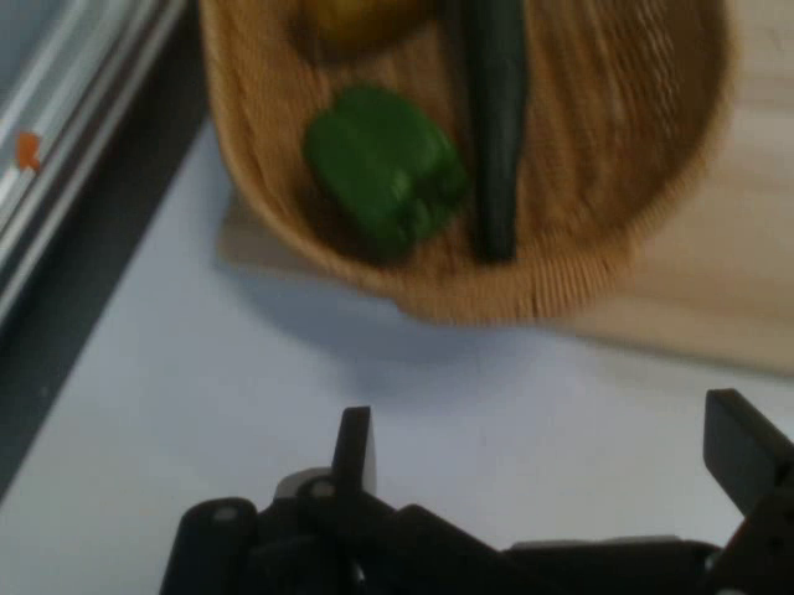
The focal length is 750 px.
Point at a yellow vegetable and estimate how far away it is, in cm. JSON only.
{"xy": [354, 19], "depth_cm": 43.2}
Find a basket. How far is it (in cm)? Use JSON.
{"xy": [596, 279], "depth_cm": 34.6}
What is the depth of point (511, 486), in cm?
38.8
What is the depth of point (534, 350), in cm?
40.9
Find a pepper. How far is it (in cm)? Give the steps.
Position in the image: (386, 167)
Edge pixels: (336, 96), (435, 232)
Span in pixels = √((435 - 336)² + (232 - 96)²) = 168 px
Real span ≈ 9.0 cm
Distance from the camera = focal length × real span / span in pixels = 750 × 9.0 / 168 = 40.2 cm
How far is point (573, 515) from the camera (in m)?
0.379
